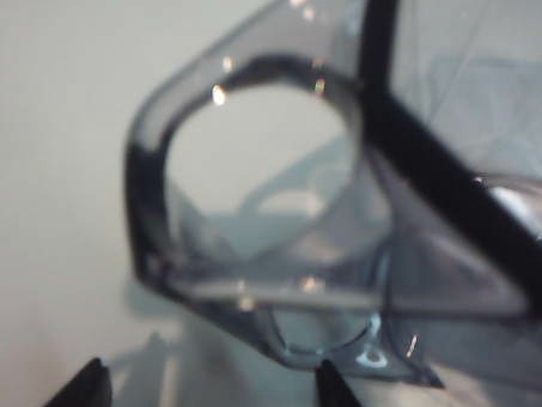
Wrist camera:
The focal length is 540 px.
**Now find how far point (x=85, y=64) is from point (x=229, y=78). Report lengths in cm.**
roughly 5.1 cm

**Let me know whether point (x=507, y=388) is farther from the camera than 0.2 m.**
no

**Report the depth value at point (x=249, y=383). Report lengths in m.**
roughly 0.137 m

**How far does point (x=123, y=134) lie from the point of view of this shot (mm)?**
roughly 169 mm

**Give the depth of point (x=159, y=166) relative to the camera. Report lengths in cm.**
roughly 16.3 cm

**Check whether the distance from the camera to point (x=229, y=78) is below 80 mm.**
no

